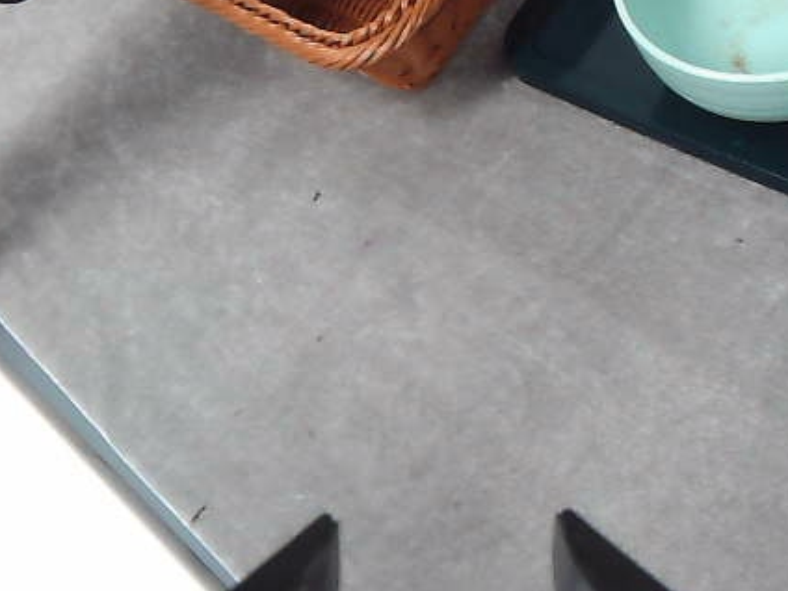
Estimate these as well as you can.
Does the brown wicker basket at pixel 393,30 appear to the left or to the right of the mint-green bowl at pixel 772,6 in the frame?
1. left 2. right
1.

With this view, which vertical direction should the gripper go to avoid bumping into the brown wicker basket at pixel 393,30?
1. up 2. down
2.

Would the gripper's fingertips pass the mint-green bowl at pixel 772,6 on a forward move of 11 cm?
1. No 2. Yes
1.

In which vertical direction, as seen in the image, should the gripper move to get farther from the mint-green bowl at pixel 772,6?
1. down 2. up
1.

